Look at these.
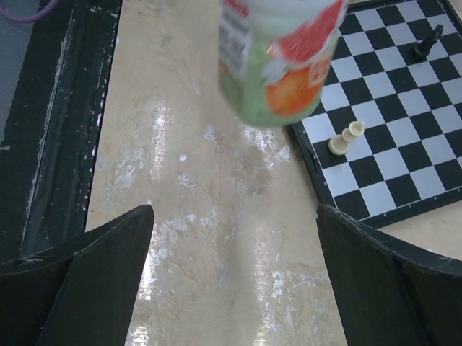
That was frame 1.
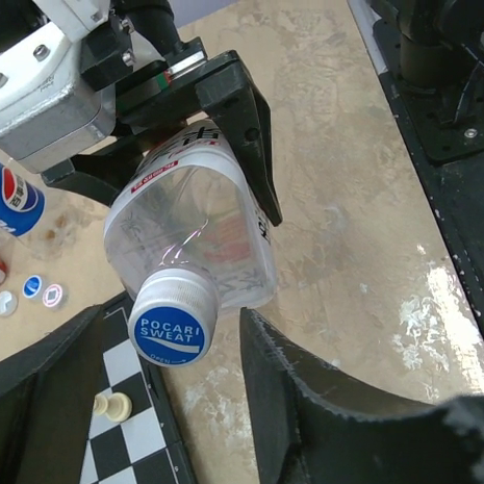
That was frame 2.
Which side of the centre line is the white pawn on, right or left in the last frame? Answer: left
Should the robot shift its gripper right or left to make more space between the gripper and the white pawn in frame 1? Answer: left
